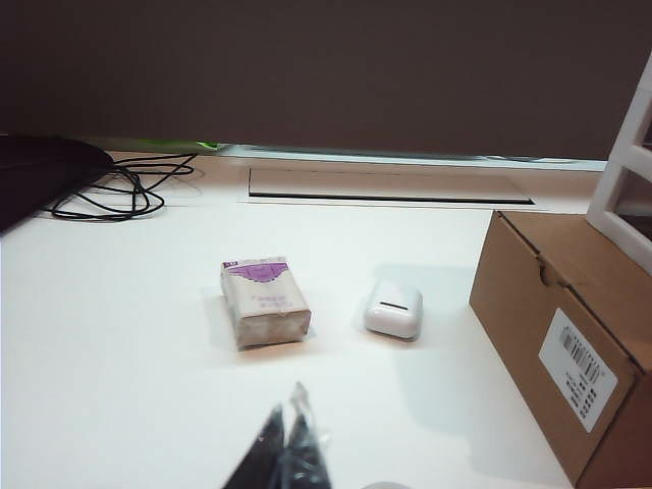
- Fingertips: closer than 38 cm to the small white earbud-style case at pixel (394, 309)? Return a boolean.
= True
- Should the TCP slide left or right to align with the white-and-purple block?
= left
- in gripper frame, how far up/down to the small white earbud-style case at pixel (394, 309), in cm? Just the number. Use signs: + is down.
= 12.7
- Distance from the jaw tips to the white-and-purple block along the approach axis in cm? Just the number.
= 20.1
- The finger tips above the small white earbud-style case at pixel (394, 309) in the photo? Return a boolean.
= False
